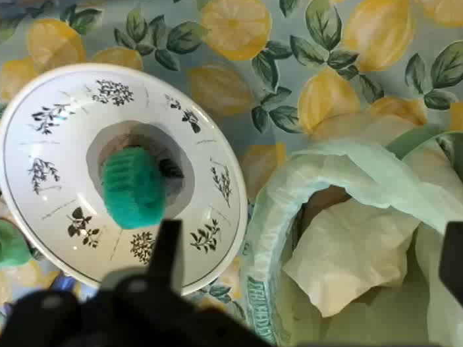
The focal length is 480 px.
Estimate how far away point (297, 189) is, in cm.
37.6
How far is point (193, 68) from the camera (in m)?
0.569
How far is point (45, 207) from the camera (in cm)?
67.3
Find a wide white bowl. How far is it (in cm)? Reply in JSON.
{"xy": [95, 108], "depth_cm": 60.9}
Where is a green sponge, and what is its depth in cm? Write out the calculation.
Position in the image: (134, 187)
Endpoints: (124, 148), (141, 226)
Apparent span = √((141 - 124)² + (226 - 148)²) = 80 px
True span ≈ 9.7 cm
Depth = focal length × true span / apparent span = 480 × 9.7 / 80 = 58.2 cm
